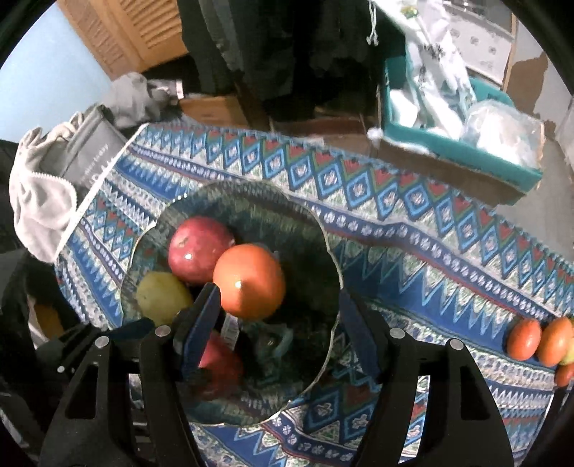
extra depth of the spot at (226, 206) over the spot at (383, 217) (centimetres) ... 6.8
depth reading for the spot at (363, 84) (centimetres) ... 39.2
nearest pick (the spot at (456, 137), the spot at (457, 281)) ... spot at (457, 281)
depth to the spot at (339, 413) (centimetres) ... 13.1
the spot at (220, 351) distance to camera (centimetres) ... 16.2
